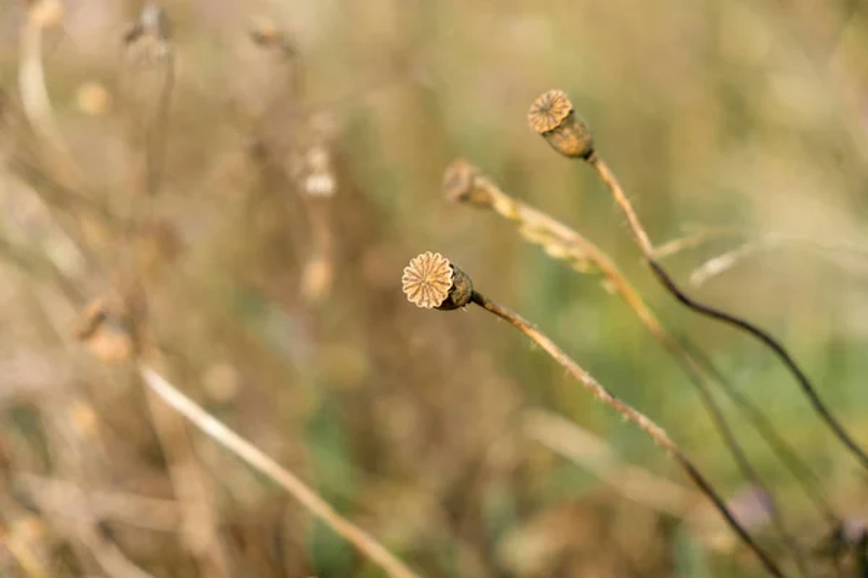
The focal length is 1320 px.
Depth estimate for the spot at pixel 91,331, please.
Answer:
roughly 265 millimeters
Estimate the camera's range to the second poppy seed pod seen at 560,124.
Answer:
roughly 218 millimeters
How far would I have to move to get from the spot at pixel 550,114 to the dried seed pod seen at 436,283 in a straight line?
Answer:
roughly 39 millimeters
Let me know the depth of the dried seed pod seen at 436,283.
Answer:
roughly 200 millimeters
Distance of the spot at pixel 444,288 from camera < 100 millimeters? (Y/N)
Answer:
N
Tell me: the spot at pixel 550,114 or the spot at pixel 307,156, which is nearer the camera?
Answer:
the spot at pixel 550,114
Calculate the distance from the spot at pixel 444,288 to the second poppy seed pod seen at 560,124.
Answer:
roughly 38 millimeters
